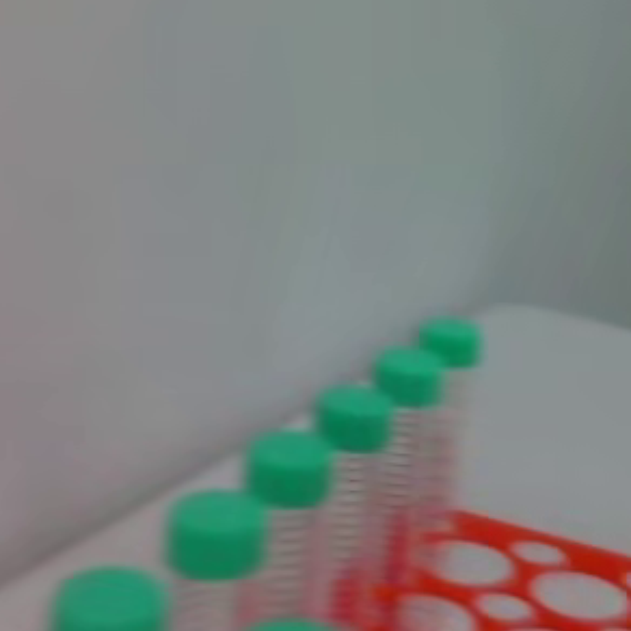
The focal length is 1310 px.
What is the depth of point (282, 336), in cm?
61.7
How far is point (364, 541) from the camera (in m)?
0.375
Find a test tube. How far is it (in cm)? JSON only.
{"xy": [217, 528], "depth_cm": 28.7}
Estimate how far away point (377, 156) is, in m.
0.662
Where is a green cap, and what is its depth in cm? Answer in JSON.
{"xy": [106, 606], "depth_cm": 25.6}
